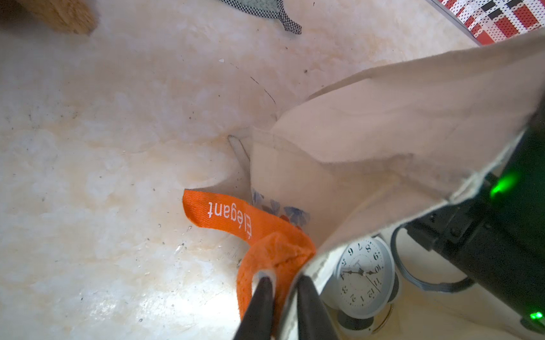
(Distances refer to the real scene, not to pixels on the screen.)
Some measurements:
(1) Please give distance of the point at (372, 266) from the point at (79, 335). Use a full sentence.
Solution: A string stretched from the point at (372, 266) to the point at (79, 335) would measure 0.336 meters.
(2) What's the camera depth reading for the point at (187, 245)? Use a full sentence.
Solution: From the look of it, the point at (187, 245) is 0.257 meters from the camera.
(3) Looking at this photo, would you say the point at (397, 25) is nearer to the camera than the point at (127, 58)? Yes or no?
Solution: No
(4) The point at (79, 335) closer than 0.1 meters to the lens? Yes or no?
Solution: No
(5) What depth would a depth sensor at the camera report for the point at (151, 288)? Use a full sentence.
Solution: The point at (151, 288) has a depth from the camera of 0.242 meters.
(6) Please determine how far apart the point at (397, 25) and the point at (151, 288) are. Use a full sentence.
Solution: The vector from the point at (397, 25) to the point at (151, 288) has a length of 0.571 meters.
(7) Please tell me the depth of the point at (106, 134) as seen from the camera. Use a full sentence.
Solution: The point at (106, 134) lies at roughly 0.236 meters from the camera.
